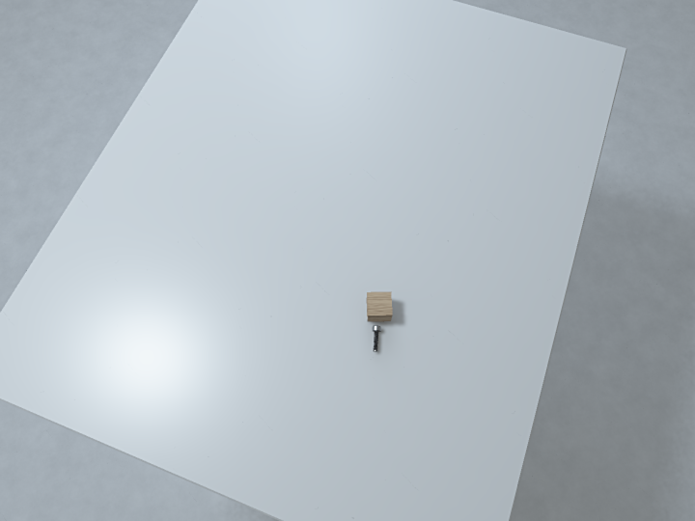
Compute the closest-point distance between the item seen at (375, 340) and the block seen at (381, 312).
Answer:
0.3 inches
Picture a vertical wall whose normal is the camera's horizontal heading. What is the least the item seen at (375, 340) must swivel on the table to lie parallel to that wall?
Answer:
86 degrees
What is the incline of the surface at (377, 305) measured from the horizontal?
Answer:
0 degrees
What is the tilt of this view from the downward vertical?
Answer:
21 degrees
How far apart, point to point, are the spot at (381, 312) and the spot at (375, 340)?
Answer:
1.4 inches
